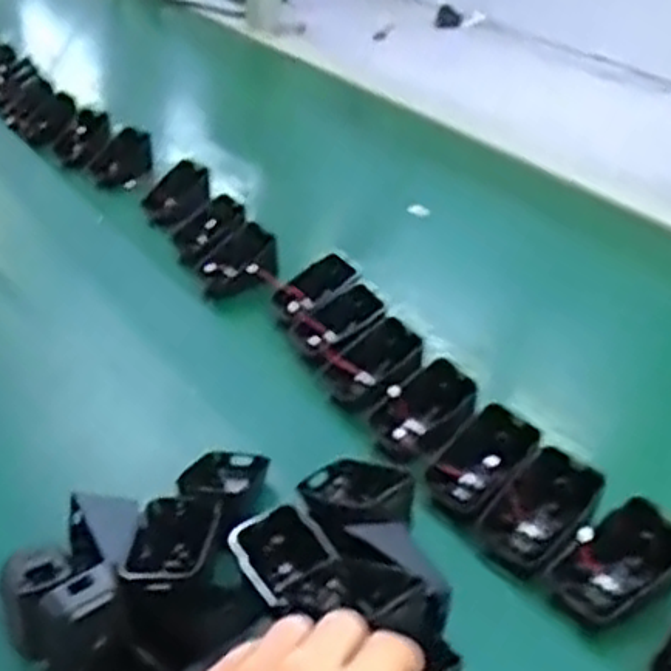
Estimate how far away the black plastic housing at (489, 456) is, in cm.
57.5
